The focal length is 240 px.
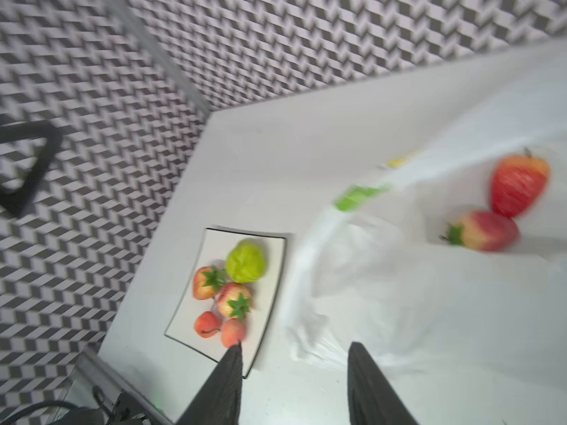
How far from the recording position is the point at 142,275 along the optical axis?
58.4 centimetres

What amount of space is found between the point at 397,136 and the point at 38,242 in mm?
763

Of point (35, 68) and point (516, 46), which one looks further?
point (35, 68)

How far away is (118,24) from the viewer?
0.61 meters

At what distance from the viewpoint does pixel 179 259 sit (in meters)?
0.55

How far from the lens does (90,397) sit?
48.8 cm

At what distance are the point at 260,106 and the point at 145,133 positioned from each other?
0.35 meters

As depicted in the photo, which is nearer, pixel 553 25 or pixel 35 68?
pixel 553 25

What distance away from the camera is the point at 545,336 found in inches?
9.79

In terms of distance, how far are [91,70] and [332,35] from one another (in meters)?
0.57

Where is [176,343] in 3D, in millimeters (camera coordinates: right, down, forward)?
(-208, 239, 453)

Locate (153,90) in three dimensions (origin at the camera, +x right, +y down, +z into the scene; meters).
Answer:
(-0.386, -0.338, 0.700)

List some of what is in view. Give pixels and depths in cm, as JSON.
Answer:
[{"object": "square black-rimmed plate", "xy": [275, 258], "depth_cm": 42.5}]

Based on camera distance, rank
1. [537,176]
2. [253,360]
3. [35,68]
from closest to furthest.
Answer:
[537,176] → [253,360] → [35,68]

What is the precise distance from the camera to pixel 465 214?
1.047ft

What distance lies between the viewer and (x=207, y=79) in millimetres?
654

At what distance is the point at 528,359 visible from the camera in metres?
0.25

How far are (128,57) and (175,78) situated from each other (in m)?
0.12
